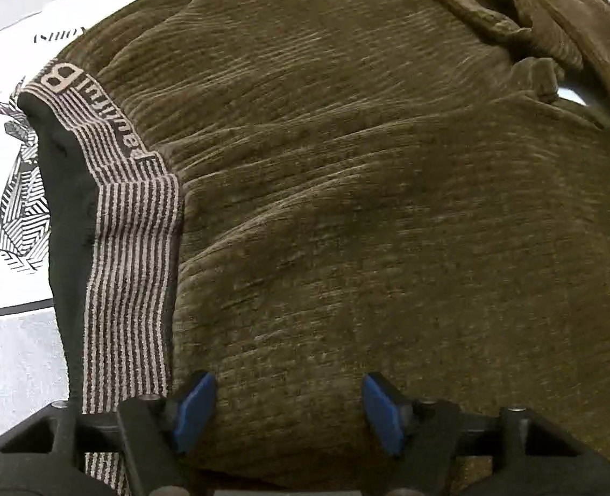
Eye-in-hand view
Does the gap between the lens and point 575,177 exceed 10cm?
[A] Yes
[B] No
[A] Yes
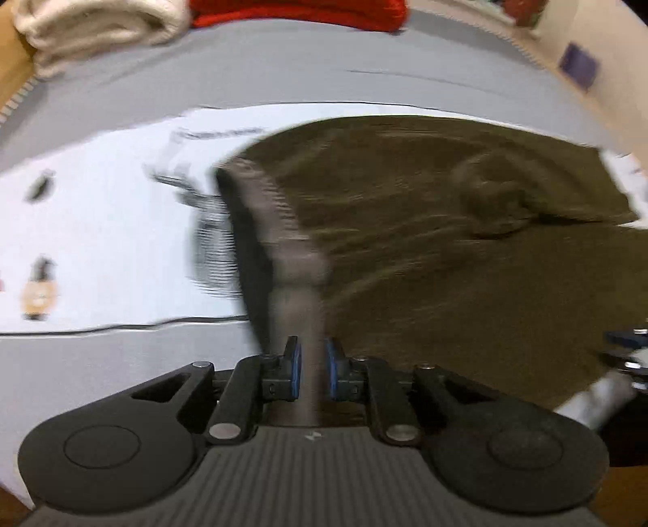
Does the gap between the lens and the pants at 445,251 exceed 20cm?
[A] Yes
[B] No
[A] Yes
